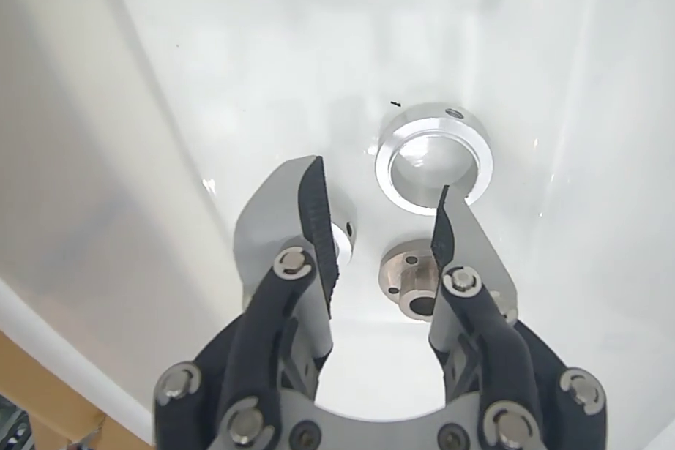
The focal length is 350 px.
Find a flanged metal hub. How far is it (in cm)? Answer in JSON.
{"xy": [410, 280], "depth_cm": 18.9}
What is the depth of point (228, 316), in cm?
26.4
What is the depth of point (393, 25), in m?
0.128
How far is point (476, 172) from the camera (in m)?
0.152
